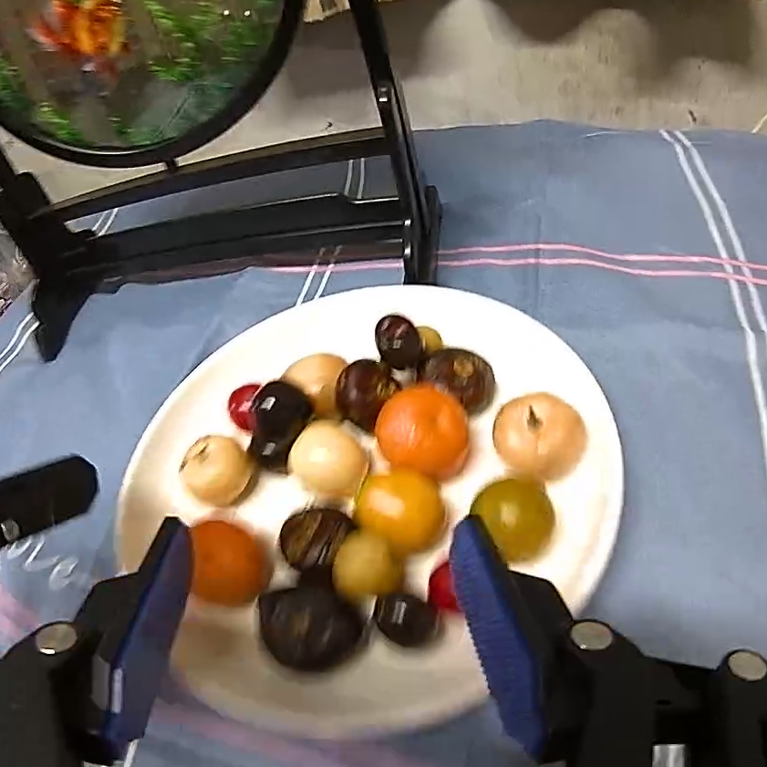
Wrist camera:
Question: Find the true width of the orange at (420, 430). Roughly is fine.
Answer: Roughly 44 mm

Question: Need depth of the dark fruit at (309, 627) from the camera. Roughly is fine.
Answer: Roughly 220 mm

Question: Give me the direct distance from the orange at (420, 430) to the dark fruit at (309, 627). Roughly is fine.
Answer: Roughly 101 mm

